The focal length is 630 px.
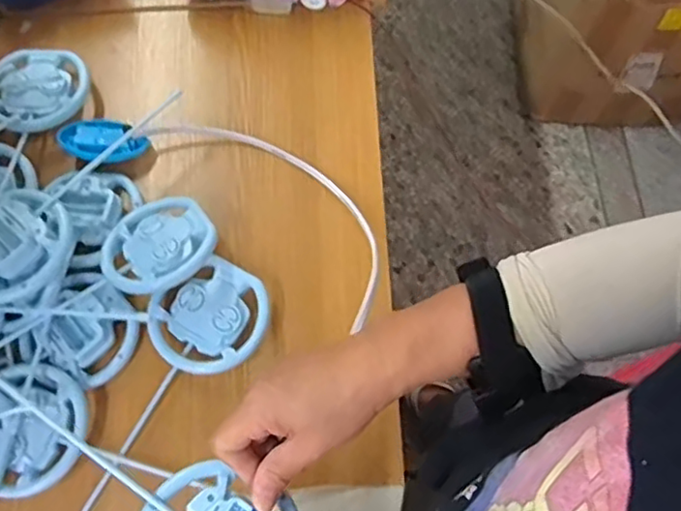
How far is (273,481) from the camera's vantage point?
387 millimetres

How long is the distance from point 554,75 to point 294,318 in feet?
3.128

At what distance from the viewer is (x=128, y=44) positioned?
0.685m

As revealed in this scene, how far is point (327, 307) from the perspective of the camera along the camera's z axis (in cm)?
57.2

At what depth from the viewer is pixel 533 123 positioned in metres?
1.435

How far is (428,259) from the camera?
4.488ft

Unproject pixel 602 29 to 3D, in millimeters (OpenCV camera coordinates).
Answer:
(485, -419, 1174)

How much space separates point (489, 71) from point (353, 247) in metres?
1.040

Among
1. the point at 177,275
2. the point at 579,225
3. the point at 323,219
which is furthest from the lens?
the point at 579,225

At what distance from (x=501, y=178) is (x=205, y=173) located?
93.0cm

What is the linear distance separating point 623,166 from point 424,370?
121.4 cm

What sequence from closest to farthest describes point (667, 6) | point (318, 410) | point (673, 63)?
point (318, 410) < point (667, 6) < point (673, 63)

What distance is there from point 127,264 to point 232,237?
0.102 meters

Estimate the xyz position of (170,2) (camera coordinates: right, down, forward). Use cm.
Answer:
(-18.3, -27.3, 68.3)

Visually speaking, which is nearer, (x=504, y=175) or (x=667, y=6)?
(x=667, y=6)

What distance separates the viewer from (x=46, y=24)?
2.284ft

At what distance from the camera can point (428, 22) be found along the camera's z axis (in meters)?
1.499

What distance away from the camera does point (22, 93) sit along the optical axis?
62.8 cm

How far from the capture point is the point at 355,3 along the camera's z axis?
68.2 cm

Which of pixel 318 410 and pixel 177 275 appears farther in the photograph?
pixel 177 275

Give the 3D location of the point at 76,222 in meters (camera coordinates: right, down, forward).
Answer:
(-0.240, -0.030, 0.576)

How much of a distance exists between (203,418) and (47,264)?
7.33 inches

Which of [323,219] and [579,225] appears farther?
[579,225]
